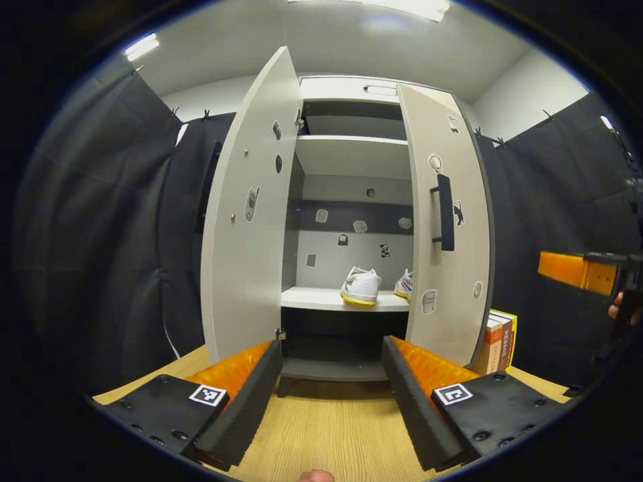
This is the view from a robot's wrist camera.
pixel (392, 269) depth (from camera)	72 cm
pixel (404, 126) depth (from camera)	61 cm
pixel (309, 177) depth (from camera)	77 cm
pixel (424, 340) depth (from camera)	29 cm
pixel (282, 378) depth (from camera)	44 cm
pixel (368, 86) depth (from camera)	50 cm
